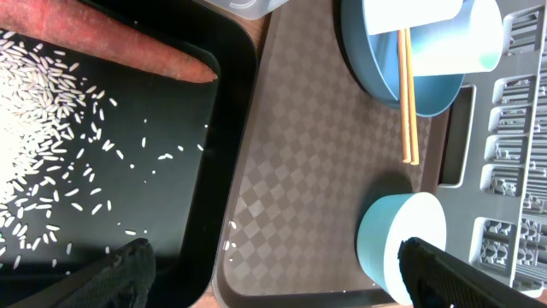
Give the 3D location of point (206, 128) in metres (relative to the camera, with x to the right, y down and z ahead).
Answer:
(-0.051, -0.019, 0.206)

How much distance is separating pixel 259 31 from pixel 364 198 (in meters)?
0.206

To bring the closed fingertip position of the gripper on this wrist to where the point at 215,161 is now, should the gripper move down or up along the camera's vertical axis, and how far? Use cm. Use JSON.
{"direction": "up", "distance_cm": 2.9}

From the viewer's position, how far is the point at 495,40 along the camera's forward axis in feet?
0.941

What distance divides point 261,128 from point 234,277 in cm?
12.4

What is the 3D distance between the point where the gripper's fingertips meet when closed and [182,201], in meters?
0.122

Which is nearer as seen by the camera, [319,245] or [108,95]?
[108,95]

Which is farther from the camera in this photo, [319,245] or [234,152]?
[319,245]

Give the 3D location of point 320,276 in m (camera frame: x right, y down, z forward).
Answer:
(0.046, 0.123, 0.279)

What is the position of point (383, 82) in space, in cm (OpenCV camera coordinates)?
(9.8, -6.5, 25.1)

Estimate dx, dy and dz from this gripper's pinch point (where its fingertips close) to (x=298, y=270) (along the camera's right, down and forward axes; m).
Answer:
(0.023, 0.076, 0.168)

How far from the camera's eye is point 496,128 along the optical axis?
36.3 centimetres

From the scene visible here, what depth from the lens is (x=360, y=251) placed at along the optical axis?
300 mm

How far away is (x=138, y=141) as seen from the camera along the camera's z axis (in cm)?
18.1

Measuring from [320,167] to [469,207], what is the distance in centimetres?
23.8

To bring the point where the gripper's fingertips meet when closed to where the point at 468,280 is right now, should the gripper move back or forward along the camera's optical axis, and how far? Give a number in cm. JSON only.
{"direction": "back", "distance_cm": 3.0}

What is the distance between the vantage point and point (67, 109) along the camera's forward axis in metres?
0.159

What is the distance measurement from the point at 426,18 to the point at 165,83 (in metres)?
0.222

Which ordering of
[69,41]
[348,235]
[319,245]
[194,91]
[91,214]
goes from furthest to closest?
[348,235] > [319,245] > [194,91] > [91,214] > [69,41]

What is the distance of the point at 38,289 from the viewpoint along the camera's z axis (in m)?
0.153

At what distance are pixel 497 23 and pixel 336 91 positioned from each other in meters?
0.186

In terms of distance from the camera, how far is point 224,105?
0.202m

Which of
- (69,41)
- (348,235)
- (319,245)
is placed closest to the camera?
(69,41)

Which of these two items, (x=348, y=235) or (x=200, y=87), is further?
(x=348, y=235)

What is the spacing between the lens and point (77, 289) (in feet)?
0.199

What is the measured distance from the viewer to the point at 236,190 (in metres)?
0.222

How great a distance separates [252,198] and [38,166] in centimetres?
14.1
